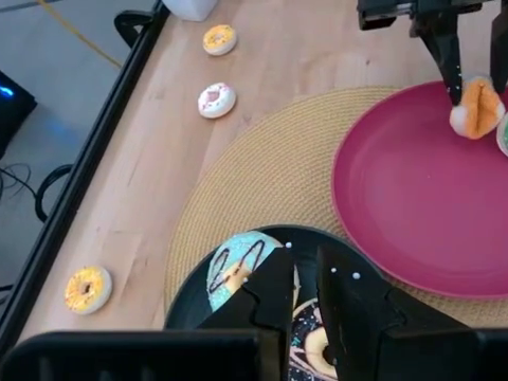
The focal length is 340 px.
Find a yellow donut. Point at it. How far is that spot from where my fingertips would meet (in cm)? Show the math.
Where the fingertips would meet: at (300, 253), depth: about 11.0 cm
Yellow donut: at (90, 282), depth: about 34.8 cm
Ahead = object depth - fingertip depth = 34.8 - 11.0 = 23.8 cm
Right of the fingertips: about -19.2 cm
Down from the fingertips: about 7.1 cm
Total distance = sqrt(ahead^2 + right^2 + down^2) = sqrt(23.8^2 + (-19.2)^2 + 7.1^2) = 31.4 cm
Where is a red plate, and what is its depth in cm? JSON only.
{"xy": [475, 223], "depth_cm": 26.8}
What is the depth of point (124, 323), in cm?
33.4
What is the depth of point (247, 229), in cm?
33.7
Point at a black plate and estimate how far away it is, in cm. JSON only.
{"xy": [188, 310], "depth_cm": 29.5}
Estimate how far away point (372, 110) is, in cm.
32.5
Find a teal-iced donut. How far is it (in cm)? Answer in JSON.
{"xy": [246, 250], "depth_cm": 27.2}
